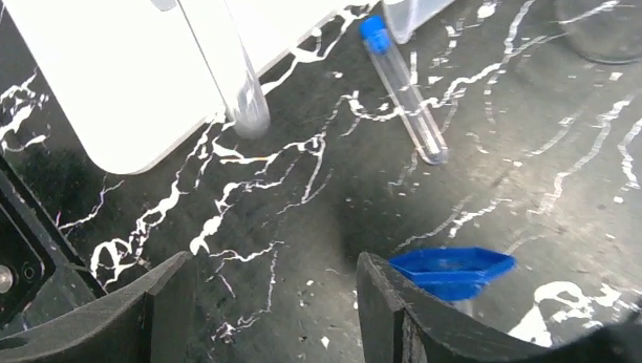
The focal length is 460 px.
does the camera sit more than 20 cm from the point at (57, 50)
Yes.
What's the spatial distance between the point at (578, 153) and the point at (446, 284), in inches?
Roughly 3.8 in.
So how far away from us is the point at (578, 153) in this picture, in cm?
About 22.8 cm from the camera.
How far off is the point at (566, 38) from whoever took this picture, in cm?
Roughly 23.2 cm from the viewpoint.
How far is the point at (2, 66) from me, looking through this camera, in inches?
That's 12.8 in.
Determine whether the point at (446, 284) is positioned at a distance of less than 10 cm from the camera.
No.
